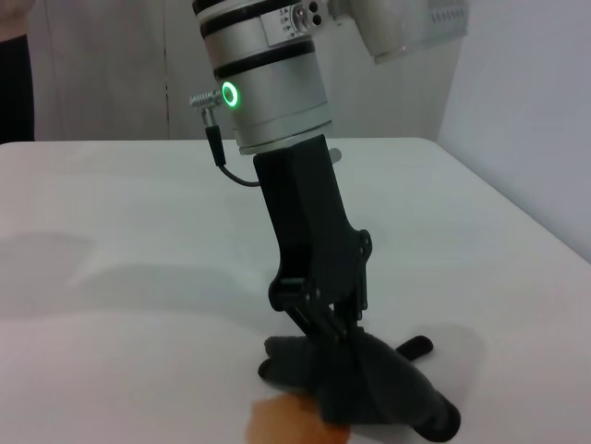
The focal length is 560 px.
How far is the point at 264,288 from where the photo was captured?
0.47 m

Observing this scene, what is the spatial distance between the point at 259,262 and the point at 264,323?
0.08m

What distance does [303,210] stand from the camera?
31.0cm

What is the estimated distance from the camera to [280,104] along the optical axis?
0.30 meters

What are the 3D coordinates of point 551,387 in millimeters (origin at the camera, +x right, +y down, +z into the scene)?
(182, 119, 411)

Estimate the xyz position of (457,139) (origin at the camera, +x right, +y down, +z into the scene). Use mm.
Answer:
(220, -119, 793)

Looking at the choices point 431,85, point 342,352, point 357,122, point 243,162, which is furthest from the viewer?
point 357,122

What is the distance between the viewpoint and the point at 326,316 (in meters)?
0.32

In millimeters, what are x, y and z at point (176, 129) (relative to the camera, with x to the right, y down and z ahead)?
(-322, -242, 1446)

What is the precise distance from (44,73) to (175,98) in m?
0.31

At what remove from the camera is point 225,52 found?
0.29 m

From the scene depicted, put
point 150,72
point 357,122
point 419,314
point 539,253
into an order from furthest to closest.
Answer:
point 150,72 > point 357,122 > point 539,253 > point 419,314

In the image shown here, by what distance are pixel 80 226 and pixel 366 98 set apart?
695 millimetres

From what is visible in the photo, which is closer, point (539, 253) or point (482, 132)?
point (539, 253)

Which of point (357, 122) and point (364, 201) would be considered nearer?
point (364, 201)

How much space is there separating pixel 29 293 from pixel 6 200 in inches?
6.17

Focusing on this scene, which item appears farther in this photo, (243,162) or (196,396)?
(243,162)

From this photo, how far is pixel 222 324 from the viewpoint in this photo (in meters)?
0.43

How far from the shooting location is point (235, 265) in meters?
0.50

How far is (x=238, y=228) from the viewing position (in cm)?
55.2

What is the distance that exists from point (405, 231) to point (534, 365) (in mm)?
197

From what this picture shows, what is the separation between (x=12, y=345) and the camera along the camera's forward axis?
1.271 feet

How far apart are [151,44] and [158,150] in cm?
74.9
